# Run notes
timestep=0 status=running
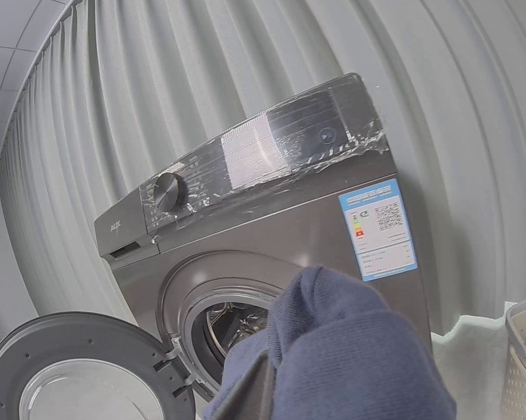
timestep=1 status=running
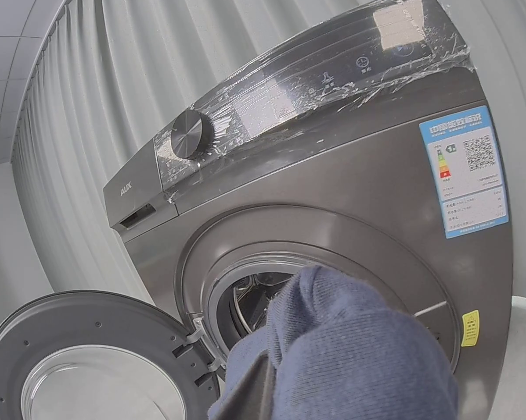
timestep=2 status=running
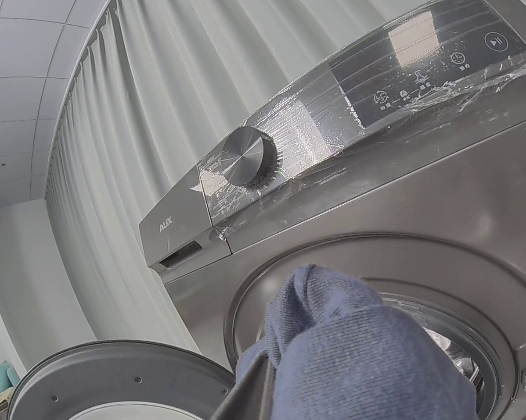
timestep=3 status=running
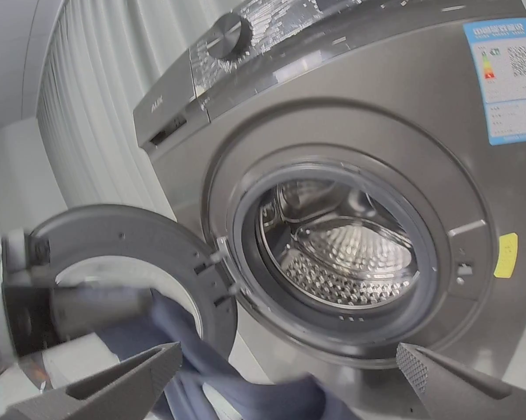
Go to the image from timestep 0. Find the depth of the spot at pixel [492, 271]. The estimated depth of the spot at pixel [492, 271] from the camera is 573 millimeters.
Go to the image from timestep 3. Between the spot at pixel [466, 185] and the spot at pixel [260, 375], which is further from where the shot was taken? Of the pair the spot at pixel [260, 375] and the spot at pixel [466, 185], the one farther out is the spot at pixel [260, 375].
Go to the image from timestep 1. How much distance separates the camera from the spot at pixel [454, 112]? Looking through the camera, the spot at pixel [454, 112] is about 149 millimeters away.
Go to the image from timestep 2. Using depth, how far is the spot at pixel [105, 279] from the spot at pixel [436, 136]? The actual distance between the spot at pixel [105, 279] and the spot at pixel [436, 136] is close to 2478 millimeters.
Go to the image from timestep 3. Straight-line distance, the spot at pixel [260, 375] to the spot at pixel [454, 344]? The 3D distance between the spot at pixel [260, 375] and the spot at pixel [454, 344] comes to 643 millimeters.
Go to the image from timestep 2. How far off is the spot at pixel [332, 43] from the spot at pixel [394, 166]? The distance separating the spot at pixel [394, 166] and the spot at pixel [332, 43] is roughly 756 millimeters.
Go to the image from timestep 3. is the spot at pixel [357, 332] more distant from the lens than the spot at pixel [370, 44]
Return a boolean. True
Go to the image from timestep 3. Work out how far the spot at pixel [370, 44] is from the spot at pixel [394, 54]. Between the spot at pixel [370, 44] and the spot at pixel [394, 54], the distance is 24 millimeters.
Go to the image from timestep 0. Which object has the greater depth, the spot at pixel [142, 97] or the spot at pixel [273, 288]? Ranking the spot at pixel [142, 97] and the spot at pixel [273, 288] by depth, the farther comes out as the spot at pixel [142, 97].
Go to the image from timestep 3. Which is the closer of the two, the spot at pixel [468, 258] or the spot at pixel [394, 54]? Between the spot at pixel [394, 54] and the spot at pixel [468, 258], the nearer to the camera turns out to be the spot at pixel [394, 54].
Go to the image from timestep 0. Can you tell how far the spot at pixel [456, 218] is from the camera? Measured from the camera, the spot at pixel [456, 218] is 661 millimeters away.
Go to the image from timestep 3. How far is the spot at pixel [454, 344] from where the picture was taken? The spot at pixel [454, 344] lies at roughly 223 millimeters from the camera.
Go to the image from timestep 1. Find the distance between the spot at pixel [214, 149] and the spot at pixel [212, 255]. The 3D distance between the spot at pixel [214, 149] and the spot at pixel [212, 255] comes to 154 millimeters.
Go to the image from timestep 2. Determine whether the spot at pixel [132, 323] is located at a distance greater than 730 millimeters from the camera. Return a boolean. True
